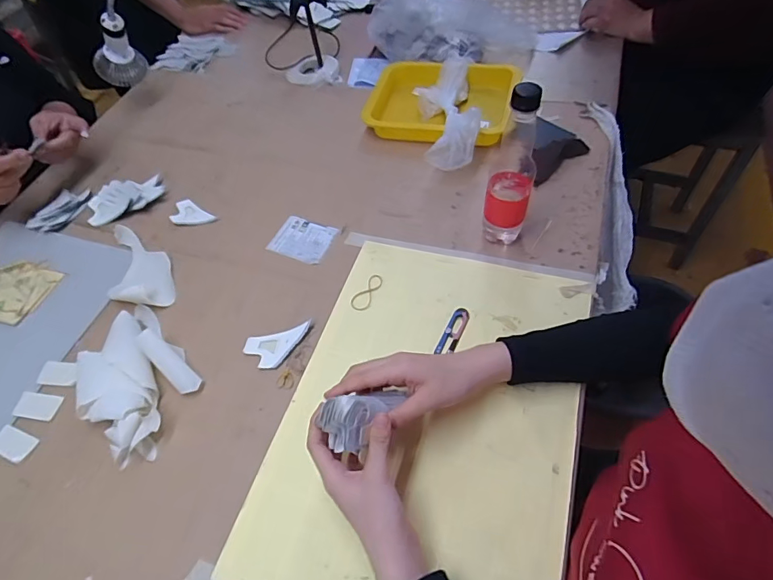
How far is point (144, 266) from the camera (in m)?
0.67
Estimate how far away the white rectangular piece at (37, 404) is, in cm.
56.9
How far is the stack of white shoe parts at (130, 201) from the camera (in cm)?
77.2
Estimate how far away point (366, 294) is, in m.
0.61
